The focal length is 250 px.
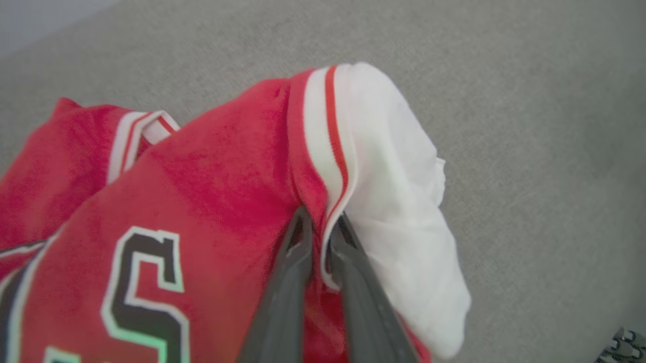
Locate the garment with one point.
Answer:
[227, 167]

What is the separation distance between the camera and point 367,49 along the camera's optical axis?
215mm

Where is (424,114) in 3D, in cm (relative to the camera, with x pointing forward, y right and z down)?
(19.9, 8.3, -4.8)

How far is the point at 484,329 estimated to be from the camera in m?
0.166

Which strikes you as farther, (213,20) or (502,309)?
(213,20)

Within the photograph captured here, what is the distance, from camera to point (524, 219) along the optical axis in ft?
0.612

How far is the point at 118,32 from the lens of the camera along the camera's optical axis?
0.701ft

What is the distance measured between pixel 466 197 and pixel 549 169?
87mm

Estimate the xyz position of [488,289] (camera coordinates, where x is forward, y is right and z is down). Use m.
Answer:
(0.171, 0.119, 0.082)

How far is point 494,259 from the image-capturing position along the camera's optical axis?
0.176 meters

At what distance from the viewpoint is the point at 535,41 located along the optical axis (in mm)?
241

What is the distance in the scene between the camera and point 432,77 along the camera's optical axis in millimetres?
211

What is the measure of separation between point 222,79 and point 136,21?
4.50 inches

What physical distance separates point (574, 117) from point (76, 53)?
45.4 cm

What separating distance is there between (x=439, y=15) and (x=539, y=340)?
0.950 ft

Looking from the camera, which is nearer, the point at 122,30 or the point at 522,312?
the point at 522,312

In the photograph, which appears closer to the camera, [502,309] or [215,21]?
[502,309]

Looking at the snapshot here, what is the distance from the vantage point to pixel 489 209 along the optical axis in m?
0.184
